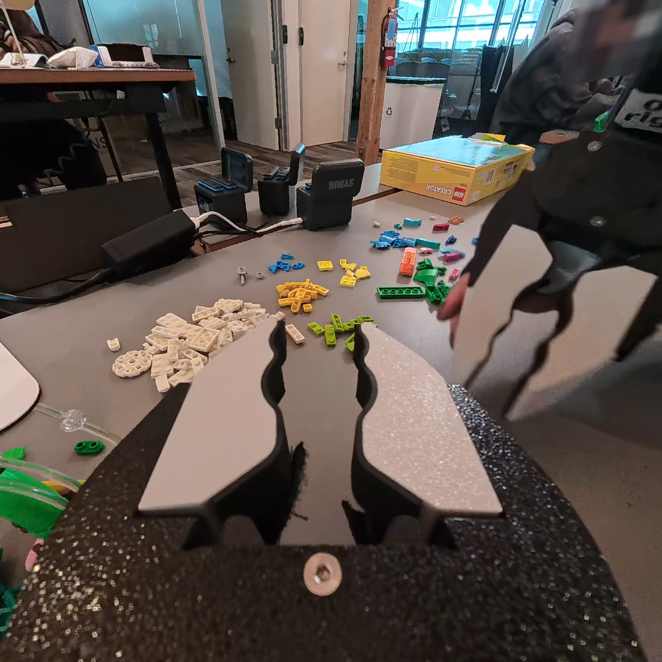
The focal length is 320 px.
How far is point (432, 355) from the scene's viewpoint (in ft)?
0.90

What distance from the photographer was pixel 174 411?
0.263 ft

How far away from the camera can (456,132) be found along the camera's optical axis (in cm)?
478.0

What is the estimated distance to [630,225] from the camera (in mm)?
163

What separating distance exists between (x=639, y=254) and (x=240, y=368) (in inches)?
7.69

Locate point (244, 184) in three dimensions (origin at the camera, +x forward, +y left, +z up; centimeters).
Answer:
(46.9, 12.4, 20.6)

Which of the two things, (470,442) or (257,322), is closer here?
(470,442)

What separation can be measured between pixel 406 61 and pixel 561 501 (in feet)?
20.28

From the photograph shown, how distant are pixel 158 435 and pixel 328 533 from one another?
0.12 metres

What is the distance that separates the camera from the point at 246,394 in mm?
87

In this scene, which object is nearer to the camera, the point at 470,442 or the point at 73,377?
the point at 470,442

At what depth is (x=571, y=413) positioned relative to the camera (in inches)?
9.14

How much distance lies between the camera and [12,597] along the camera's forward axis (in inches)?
5.01

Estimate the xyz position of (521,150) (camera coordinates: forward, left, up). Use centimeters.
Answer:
(67.7, -37.4, 35.2)

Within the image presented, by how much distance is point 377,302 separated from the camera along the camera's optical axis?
336 mm

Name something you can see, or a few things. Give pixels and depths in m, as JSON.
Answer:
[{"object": "grey table", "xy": [608, 494], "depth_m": 0.185}]

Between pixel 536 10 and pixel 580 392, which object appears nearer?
pixel 580 392

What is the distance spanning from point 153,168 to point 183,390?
4.15 metres
